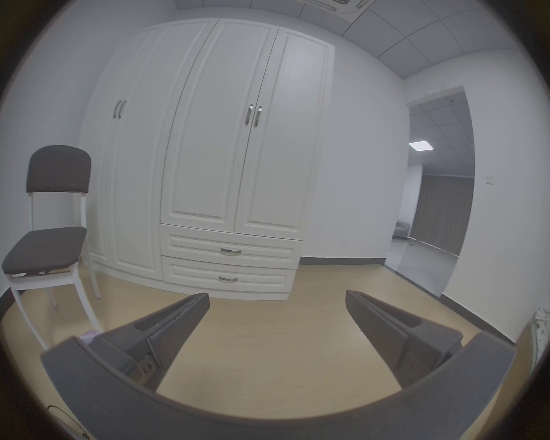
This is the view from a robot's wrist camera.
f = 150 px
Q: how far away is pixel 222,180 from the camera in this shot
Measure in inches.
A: Looks like 26.8 in.
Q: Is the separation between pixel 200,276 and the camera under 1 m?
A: Yes.
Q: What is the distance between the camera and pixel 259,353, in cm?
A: 52.2 cm or so.
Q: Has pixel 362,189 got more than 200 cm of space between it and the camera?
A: No.
